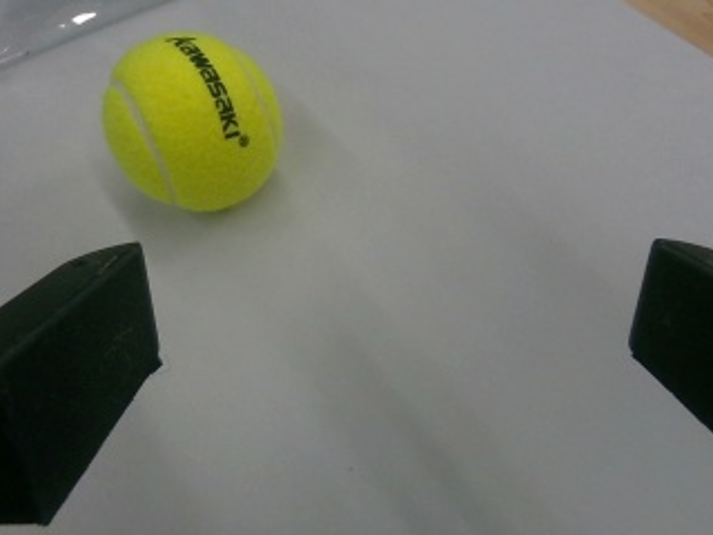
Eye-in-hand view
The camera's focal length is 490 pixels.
| width of the tennis ball seen at <192, 121> in scene (cm) | 6.2 |
| depth at the tennis ball seen at <192, 121> (cm) | 16.2 |
